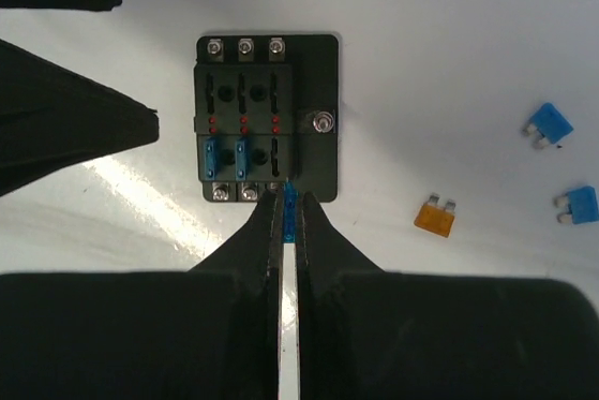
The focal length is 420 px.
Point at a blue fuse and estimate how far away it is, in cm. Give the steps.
Pixel: (548, 123)
Edge pixels: (534, 114), (559, 141)
Apparent span = √((559 - 534)² + (141 - 114)²) = 37 px
Real span ≈ 1.9 cm
Depth = focal length × real span / apparent span = 420 × 1.9 / 37 = 21.6 cm
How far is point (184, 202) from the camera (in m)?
0.227
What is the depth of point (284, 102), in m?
0.197
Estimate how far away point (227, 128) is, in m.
0.199
